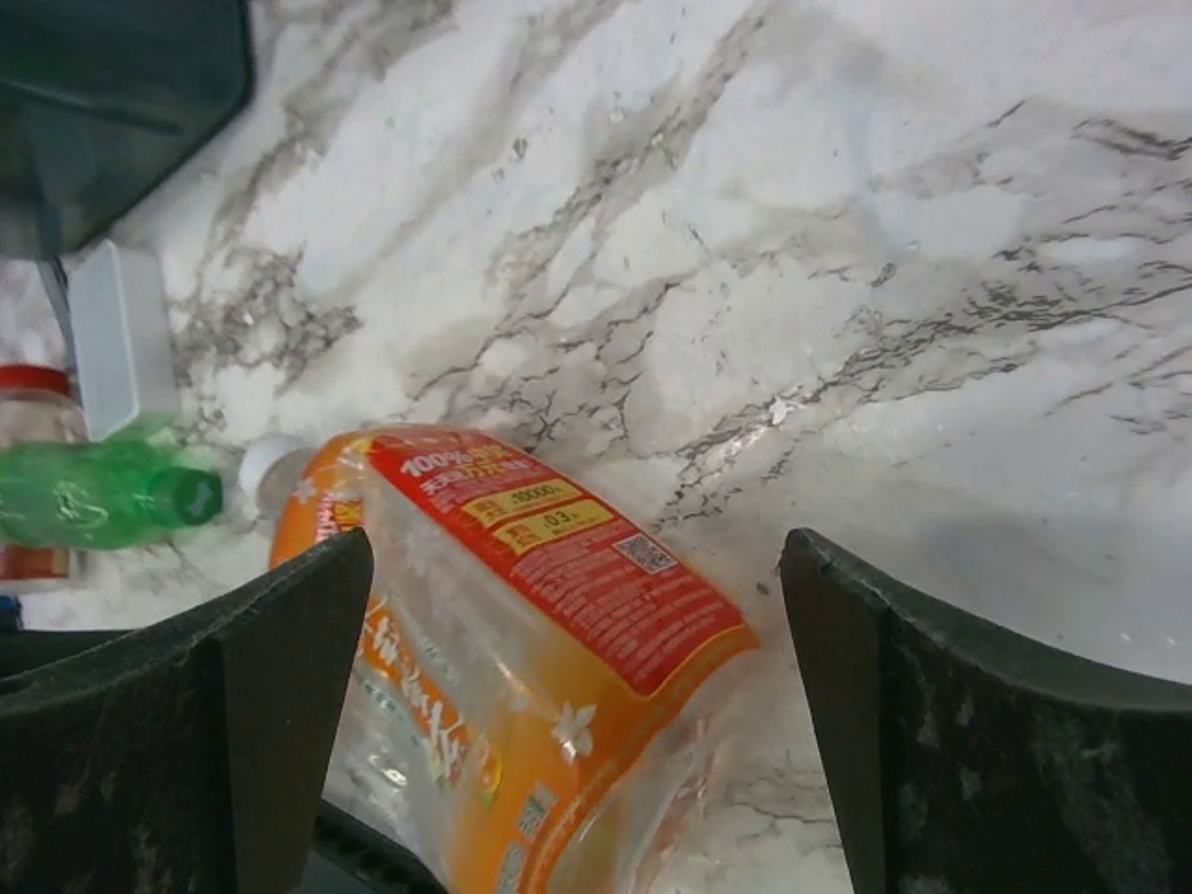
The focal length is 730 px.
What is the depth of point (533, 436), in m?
0.255
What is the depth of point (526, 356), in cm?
25.6
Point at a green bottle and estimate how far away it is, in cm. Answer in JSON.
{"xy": [114, 494], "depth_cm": 36.6}
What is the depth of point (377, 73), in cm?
29.9
